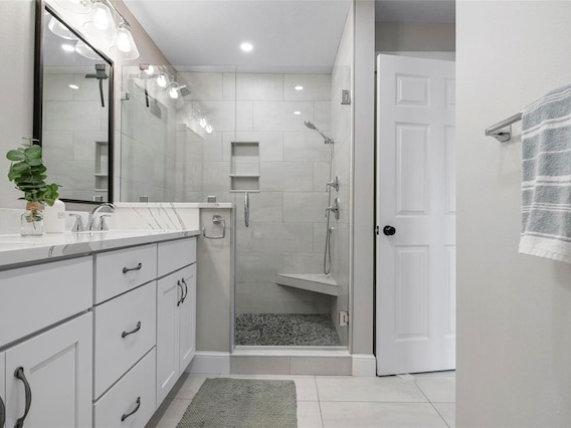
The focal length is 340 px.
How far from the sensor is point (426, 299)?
2.23 m

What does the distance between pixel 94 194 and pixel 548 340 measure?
223 cm

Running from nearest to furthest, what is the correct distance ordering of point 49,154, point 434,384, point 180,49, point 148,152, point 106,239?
point 106,239
point 49,154
point 434,384
point 148,152
point 180,49

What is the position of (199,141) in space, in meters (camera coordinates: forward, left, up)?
(2.54, 0.65, 0.55)

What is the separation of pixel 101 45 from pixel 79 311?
1867 mm

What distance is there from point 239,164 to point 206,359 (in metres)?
1.42

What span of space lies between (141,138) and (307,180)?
1.33 meters

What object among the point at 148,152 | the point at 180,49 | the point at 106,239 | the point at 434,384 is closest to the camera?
the point at 106,239

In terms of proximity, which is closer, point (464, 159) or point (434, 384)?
point (464, 159)

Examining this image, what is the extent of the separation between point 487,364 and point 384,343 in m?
1.14

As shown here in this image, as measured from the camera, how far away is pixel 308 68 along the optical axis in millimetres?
2868

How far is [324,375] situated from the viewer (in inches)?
86.1

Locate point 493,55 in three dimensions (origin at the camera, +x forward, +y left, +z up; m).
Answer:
(1.08, -0.66, 0.50)

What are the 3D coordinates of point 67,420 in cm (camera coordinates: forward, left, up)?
(90, 58, -55)

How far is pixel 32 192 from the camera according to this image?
1.32m

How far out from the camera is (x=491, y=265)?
42.6 inches

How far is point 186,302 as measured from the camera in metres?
1.96

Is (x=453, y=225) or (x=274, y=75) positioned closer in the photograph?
(x=453, y=225)

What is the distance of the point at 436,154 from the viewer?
7.36 ft

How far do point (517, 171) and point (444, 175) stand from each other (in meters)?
1.36

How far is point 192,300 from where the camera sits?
208 cm

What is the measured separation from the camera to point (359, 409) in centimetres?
179
